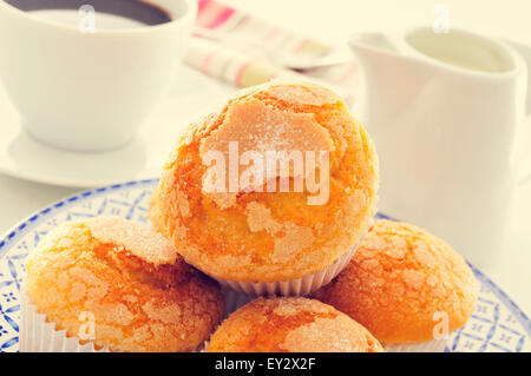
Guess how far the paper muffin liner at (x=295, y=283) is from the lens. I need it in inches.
11.3 inches
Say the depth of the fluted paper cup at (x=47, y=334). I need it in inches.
11.2 inches
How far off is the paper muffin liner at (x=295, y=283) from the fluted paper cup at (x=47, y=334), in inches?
3.0 inches
